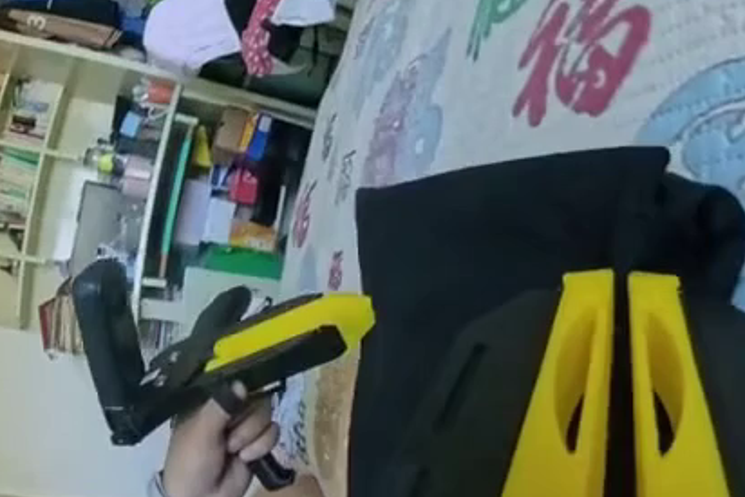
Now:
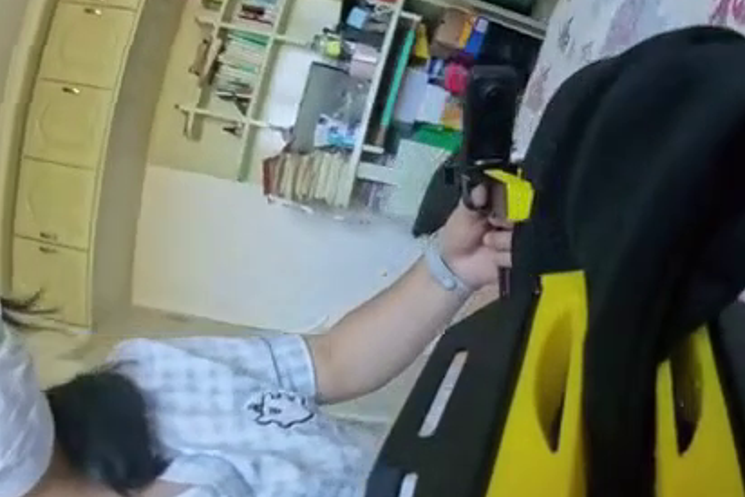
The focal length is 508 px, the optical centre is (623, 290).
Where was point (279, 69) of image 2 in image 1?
[51, 192]
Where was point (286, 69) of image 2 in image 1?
[59, 191]
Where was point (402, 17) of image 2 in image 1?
[176, 120]
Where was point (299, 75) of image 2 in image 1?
[72, 197]
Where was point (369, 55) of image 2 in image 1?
[143, 169]
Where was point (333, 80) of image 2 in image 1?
[108, 202]
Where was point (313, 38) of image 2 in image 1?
[86, 152]
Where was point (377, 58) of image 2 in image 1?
[150, 173]
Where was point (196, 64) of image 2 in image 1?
out of view
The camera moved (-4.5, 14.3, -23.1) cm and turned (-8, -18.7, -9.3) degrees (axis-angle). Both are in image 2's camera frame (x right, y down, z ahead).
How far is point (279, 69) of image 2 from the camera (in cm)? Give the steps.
Same point in image 1: (51, 192)
Lens distortion: too large to triangulate
Estimated depth ≈ 233.0 cm
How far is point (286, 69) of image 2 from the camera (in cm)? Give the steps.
Same point in image 1: (59, 191)
Lens distortion: too large to triangulate
Estimated depth ≈ 234.6 cm
